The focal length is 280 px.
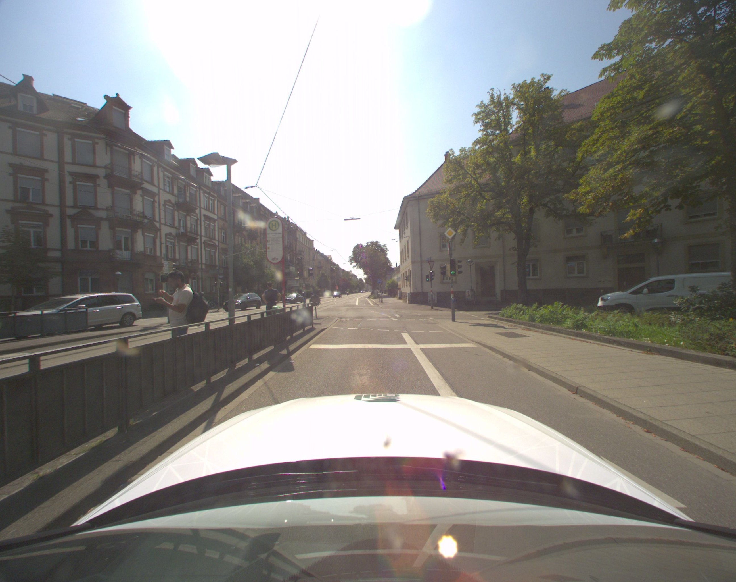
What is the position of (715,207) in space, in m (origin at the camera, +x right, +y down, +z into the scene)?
(20.17, -4.77, 16.22)

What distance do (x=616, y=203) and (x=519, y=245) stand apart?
13.3 metres

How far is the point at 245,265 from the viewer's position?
38199 millimetres

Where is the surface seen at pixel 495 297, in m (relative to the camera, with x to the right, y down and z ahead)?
(10.95, 0.76, 24.73)

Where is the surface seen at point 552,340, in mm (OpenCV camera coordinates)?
(4851, 1360, 7442)

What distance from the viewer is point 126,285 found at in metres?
25.3

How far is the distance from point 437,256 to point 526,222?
8.31 meters

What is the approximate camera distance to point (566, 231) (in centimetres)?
2117

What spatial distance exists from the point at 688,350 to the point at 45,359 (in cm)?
1416

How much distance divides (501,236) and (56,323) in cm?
2439

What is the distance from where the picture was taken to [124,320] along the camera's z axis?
1398 centimetres

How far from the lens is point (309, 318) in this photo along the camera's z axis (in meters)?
10.8

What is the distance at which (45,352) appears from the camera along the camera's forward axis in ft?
26.1

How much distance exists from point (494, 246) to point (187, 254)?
34101 millimetres

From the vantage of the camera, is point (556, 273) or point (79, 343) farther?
point (556, 273)

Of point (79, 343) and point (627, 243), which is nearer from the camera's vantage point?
point (79, 343)

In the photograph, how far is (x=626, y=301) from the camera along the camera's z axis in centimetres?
1143

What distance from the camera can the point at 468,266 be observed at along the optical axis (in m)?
25.0

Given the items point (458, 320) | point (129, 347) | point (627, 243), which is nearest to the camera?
point (129, 347)

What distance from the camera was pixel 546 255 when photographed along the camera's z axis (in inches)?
864

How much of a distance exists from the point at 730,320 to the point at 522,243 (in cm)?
1557

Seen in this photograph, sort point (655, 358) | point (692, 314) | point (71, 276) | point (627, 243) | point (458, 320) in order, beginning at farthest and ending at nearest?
point (71, 276), point (627, 243), point (458, 320), point (692, 314), point (655, 358)
